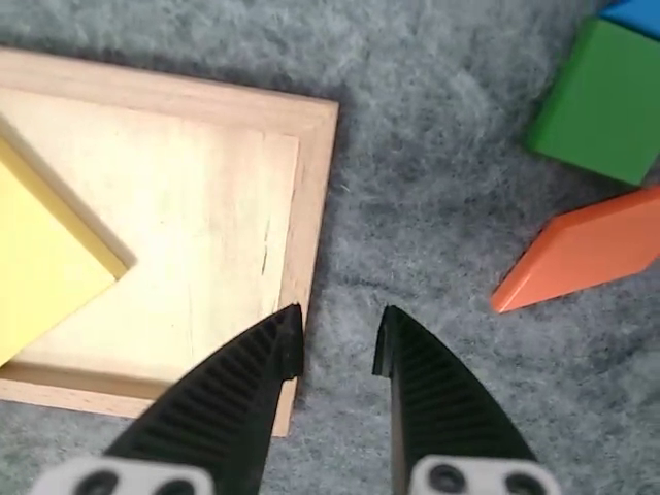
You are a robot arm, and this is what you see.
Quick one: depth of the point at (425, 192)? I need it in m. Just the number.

0.147

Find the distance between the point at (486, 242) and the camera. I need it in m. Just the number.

0.153

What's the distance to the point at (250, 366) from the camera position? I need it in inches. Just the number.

4.1

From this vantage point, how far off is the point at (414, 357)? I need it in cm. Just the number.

10.8

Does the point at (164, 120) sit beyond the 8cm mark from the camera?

Yes.

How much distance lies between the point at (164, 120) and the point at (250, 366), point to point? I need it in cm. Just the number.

8.0

